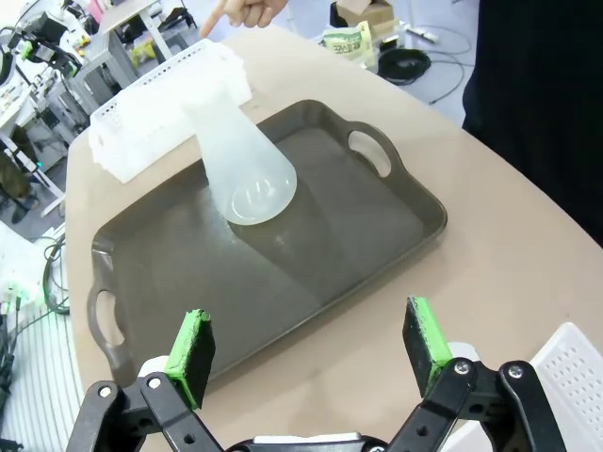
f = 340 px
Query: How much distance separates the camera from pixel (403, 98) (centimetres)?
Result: 46.1 centimetres
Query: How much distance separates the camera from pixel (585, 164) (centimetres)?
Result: 28.9 centimetres
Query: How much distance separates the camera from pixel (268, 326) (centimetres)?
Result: 32.6 centimetres
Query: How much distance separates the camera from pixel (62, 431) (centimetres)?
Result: 45.5 centimetres
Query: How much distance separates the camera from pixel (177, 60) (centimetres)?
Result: 60.0 centimetres
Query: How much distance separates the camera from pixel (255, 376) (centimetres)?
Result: 30.5 centimetres
